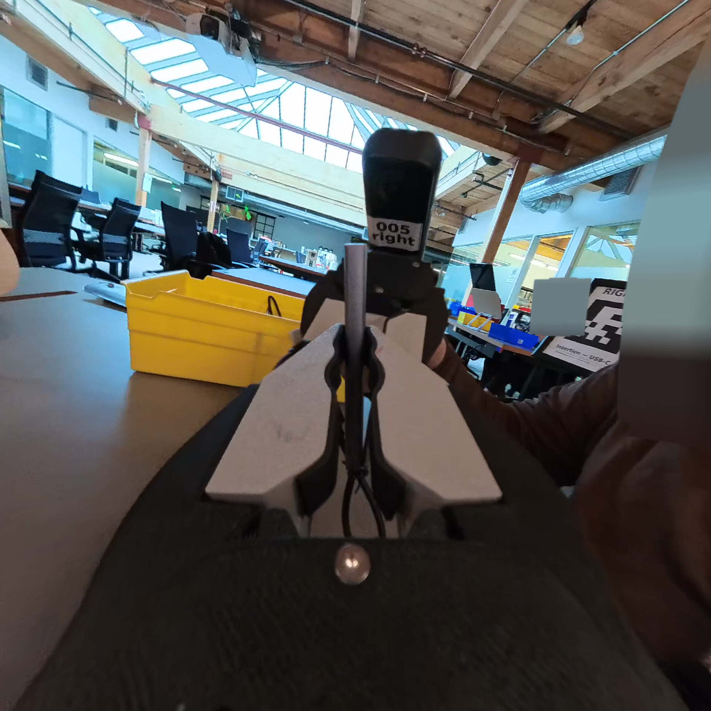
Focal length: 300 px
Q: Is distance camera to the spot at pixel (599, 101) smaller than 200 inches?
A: yep
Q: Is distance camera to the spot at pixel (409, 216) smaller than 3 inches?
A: nope
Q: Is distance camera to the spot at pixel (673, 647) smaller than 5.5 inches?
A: nope
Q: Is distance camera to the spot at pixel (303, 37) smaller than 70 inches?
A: nope
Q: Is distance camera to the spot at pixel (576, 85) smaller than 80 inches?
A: nope
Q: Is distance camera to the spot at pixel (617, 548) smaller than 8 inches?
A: nope
